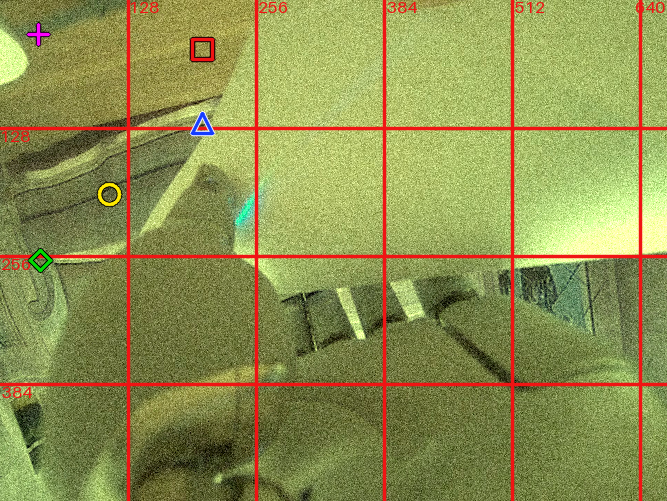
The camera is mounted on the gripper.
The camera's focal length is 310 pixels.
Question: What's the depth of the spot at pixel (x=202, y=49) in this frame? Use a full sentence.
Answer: From the lens, the spot at pixel (x=202, y=49) is about 36.6 cm away.

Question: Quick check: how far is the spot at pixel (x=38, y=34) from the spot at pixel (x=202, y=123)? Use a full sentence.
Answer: The segment joining the spot at pixel (x=38, y=34) and the spot at pixel (x=202, y=123) has a length of 27.2 cm.

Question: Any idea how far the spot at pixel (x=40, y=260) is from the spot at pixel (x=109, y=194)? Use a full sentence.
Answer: The real-world distance between the spot at pixel (x=40, y=260) and the spot at pixel (x=109, y=194) is approximately 23.6 cm.

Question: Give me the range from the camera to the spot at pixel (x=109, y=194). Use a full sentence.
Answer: The spot at pixel (x=109, y=194) has a depth from the camera of 56.8 cm.

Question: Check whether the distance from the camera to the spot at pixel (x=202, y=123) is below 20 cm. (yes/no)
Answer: No.

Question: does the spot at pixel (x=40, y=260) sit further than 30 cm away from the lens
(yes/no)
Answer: Yes.

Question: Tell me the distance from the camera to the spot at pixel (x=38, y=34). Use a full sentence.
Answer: Seen from the camera, the spot at pixel (x=38, y=34) lies at a depth of 26.8 cm.

